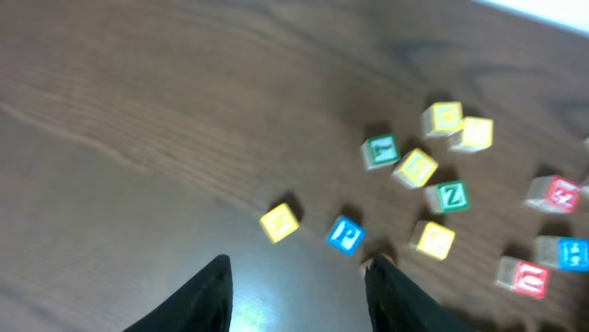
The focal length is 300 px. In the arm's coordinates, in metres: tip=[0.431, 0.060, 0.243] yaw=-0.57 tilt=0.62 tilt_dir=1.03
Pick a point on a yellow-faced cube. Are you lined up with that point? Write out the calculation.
Yellow-faced cube: pixel (279, 221)
Spot straight below the gripper: (298, 231)
Gap right in the image ≈ -0.020 m
Gap up in the image ≈ 0.011 m
Image right, in the arm's axes = (cos(yaw), sin(yaw)) = (cos(-0.57), sin(-0.57)) = (0.842, -0.540)
Image up, in the arm's axes = (-sin(yaw), cos(yaw)) = (0.540, 0.842)
Move = gap right · image right + gap up · image up = -0.020 · (0.842, -0.540) + 0.011 · (0.540, 0.842) = (-0.011, 0.020) m
Goal = tip + move = (0.431, 0.060) + (-0.011, 0.020) = (0.420, 0.080) m
Distance to move = √((-0.011)² + 0.020²) = 0.023 m
Lined up (within 0.02 m)? 0.023 ≥ 0.02, so no
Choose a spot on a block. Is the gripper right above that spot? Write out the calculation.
Block: pixel (446, 195)
Spot straight below the gripper: (298, 231)
Gap right in the image ≈ 0.155 m
Gap up in the image ≈ 0.040 m
Image right, in the arm's axes = (cos(yaw), sin(yaw)) = (cos(-0.57), sin(-0.57)) = (0.842, -0.540)
Image up, in the arm's axes = (-sin(yaw), cos(yaw)) = (0.540, 0.842)
Move = gap right · image right + gap up · image up = 0.155 · (0.842, -0.540) + 0.040 · (0.540, 0.842) = (0.152, -0.050) m
Goal = tip + move = (0.431, 0.060) + (0.152, -0.050) = (0.583, 0.010) m
Distance to move = √(0.152² + (-0.050)²) = 0.160 m
Lined up (within 0.02 m)? 0.160 ≥ 0.02, so no
